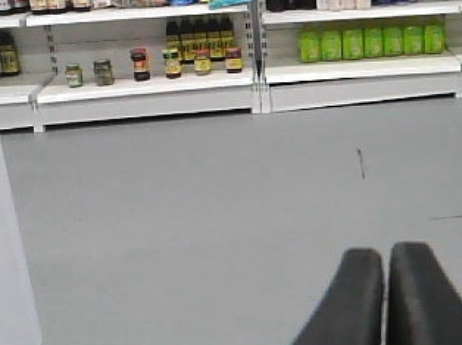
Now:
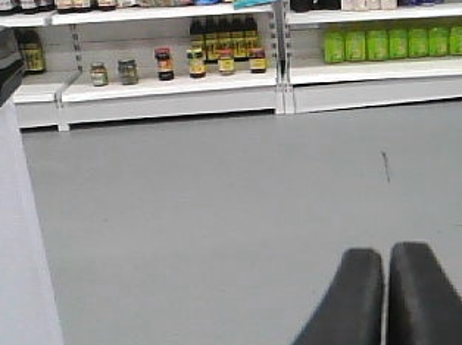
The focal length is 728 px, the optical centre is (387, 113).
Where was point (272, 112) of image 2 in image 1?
[249, 111]
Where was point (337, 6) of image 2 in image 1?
[313, 6]
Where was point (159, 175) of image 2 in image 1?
[136, 174]
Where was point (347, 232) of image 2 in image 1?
[323, 229]
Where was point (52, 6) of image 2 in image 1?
[26, 8]
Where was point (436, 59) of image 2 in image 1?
[410, 57]
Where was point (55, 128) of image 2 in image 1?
[30, 129]
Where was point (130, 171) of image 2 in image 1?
[107, 170]
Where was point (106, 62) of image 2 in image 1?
[82, 63]
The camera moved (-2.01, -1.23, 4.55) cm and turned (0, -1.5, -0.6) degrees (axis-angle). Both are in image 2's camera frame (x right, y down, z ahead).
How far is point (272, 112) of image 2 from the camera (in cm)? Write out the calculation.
Same point in image 1: (249, 111)
Lens distortion: small
Corrected for the turn = (249, 111) rotated by (0, 1.5, 0.6) degrees = (269, 110)
Parallax in x = 269 - 272 = -3 px, too small to triangulate
Depth ≈ 308.3 cm
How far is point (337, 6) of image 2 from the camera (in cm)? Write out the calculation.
Same point in image 1: (313, 6)
Lens distortion: small
Corrected for the turn = (313, 6) rotated by (0, 1.5, 0.6) degrees = (333, 6)
Parallax in x = 333 - 337 = -4 px, too small to triangulate
Depth ≈ 312.9 cm
